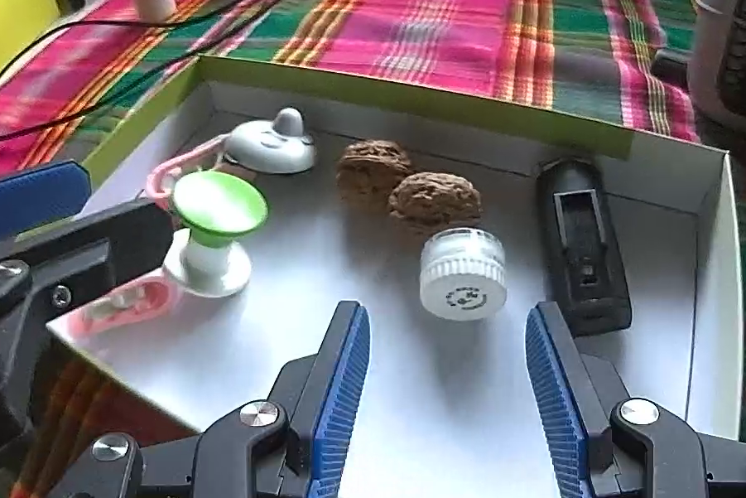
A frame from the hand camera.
If you read the photo like a line of Hebrew text, does the green-topped white stopper come after or before the middle? -> after
Compared with the spot now at the image centre, does the green-topped white stopper slip out of the picture earlier or later when the camera turns right? -> earlier
